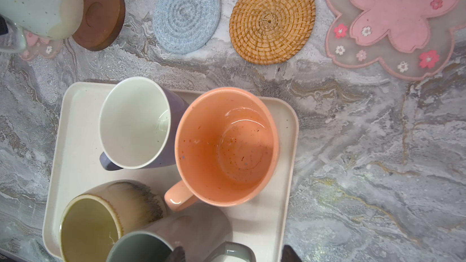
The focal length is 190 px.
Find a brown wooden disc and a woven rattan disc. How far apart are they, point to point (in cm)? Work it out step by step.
Brown wooden disc: at (99, 18), depth ≈ 31.3 cm
Woven rattan disc: at (271, 22), depth ≈ 24.1 cm
Difference in the image plane ≈ 27.3 cm
Depth difference = 31.3 - 24.1 = 7.2 cm
Total distance = √(difference in the image plane² + depth difference²) = √(27.3² + 7.2²) = 28.2 cm
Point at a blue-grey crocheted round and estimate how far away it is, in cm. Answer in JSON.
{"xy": [186, 17], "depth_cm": 27.3}
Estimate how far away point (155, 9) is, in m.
0.289
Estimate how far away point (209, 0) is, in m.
0.265
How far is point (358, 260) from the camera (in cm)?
20.7
